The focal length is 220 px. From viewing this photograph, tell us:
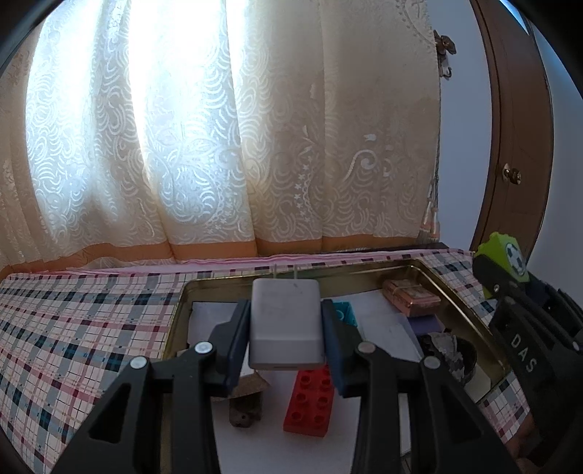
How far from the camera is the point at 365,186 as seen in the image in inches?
12.35

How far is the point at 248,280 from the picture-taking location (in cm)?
23.1

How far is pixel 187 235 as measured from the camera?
31.9cm

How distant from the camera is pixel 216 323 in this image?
0.714ft

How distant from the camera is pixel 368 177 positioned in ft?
1.004

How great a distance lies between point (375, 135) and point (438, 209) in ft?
0.907

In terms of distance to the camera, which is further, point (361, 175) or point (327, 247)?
point (327, 247)

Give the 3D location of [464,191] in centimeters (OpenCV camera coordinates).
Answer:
(45.8, -15.0, 41.9)

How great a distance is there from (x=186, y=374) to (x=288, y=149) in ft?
0.917

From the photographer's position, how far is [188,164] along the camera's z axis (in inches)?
10.08

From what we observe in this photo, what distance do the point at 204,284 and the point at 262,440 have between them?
16.2cm

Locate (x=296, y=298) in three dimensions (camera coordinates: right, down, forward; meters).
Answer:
(0.005, 0.025, 0.113)

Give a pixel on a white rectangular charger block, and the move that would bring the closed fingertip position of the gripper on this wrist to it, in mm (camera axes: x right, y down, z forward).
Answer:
[286, 323], offset (1, 1, -27)

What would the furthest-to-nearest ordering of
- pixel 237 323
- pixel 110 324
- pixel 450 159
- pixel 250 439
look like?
pixel 450 159
pixel 110 324
pixel 250 439
pixel 237 323

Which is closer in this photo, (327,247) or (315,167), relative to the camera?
(315,167)

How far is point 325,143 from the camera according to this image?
0.901ft

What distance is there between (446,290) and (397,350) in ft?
0.338

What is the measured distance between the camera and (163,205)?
0.954 feet

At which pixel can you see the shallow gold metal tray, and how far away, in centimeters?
(470, 317), 16.5 centimeters
